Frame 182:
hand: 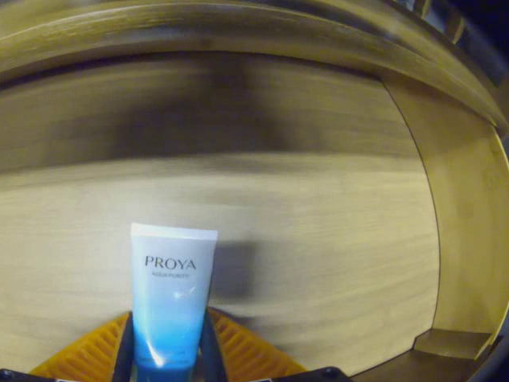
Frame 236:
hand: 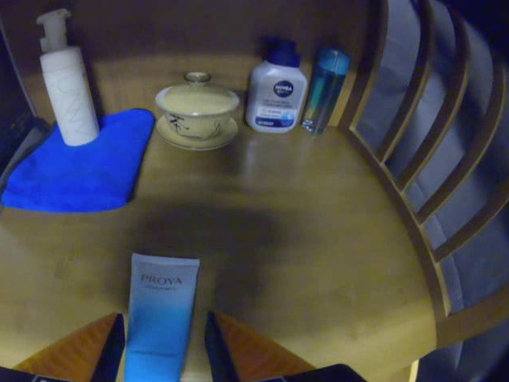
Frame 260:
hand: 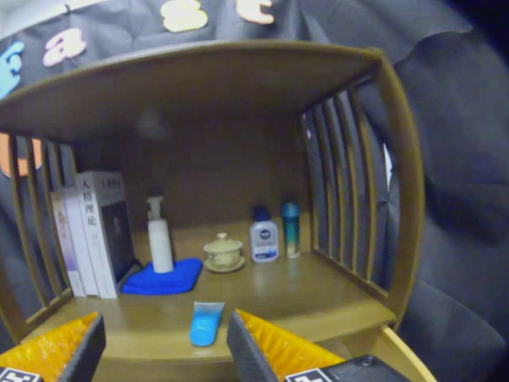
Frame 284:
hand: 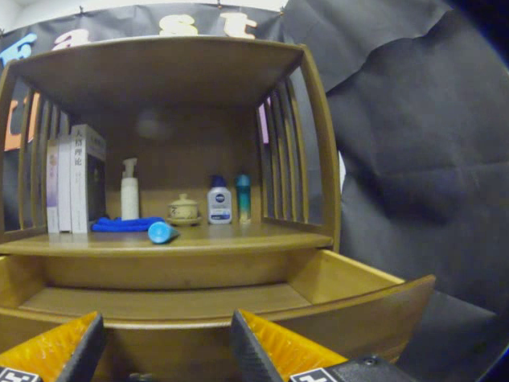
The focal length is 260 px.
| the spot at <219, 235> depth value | 448 millimeters. |
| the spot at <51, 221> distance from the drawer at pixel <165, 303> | 332 millimeters. |
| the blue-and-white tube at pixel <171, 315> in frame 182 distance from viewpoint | 106 millimeters. |
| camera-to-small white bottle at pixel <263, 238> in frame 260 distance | 545 millimeters. |
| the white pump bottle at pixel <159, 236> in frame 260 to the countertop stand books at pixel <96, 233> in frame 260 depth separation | 113 millimeters. |
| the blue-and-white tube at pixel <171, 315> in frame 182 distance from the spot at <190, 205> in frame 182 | 77 millimeters. |
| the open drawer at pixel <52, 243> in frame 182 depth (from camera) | 125 millimeters. |
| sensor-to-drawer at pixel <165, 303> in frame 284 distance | 355 millimeters. |
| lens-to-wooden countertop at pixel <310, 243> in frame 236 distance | 199 millimeters. |
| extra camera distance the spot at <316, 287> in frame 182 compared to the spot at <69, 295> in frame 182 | 47 millimeters. |
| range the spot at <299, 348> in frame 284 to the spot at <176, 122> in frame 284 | 672 millimeters. |
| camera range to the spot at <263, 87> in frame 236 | 247 millimeters. |
